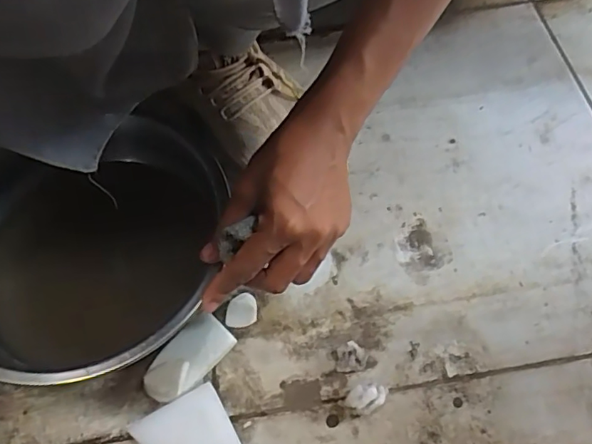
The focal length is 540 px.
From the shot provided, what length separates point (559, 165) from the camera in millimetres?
510

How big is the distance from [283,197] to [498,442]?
243 mm

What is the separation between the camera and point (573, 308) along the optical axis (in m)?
0.439

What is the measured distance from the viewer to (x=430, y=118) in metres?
0.542

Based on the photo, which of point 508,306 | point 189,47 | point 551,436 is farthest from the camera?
point 508,306

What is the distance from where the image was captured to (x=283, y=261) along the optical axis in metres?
0.355

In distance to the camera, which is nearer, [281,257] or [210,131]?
[281,257]

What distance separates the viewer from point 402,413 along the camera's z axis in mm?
406

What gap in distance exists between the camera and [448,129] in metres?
0.534

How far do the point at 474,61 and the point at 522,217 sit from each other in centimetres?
19.1

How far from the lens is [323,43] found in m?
0.605

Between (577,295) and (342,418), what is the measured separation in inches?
8.64

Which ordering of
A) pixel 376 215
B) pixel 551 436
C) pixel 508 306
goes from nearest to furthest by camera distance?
pixel 551 436, pixel 508 306, pixel 376 215

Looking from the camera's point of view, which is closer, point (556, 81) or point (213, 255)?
point (213, 255)

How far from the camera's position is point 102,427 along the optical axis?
1.340ft

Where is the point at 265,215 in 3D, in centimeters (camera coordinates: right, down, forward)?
(-1.9, -0.4, 34.0)

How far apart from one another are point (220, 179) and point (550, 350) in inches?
11.55

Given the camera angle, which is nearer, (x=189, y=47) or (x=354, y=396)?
(x=189, y=47)

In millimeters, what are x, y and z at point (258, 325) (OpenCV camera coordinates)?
(-31, 85, 443)

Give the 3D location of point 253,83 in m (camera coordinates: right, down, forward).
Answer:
(-0.039, -0.126, 0.494)

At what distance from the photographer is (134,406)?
1.359ft

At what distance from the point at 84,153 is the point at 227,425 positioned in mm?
216

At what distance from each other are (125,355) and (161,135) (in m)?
0.177
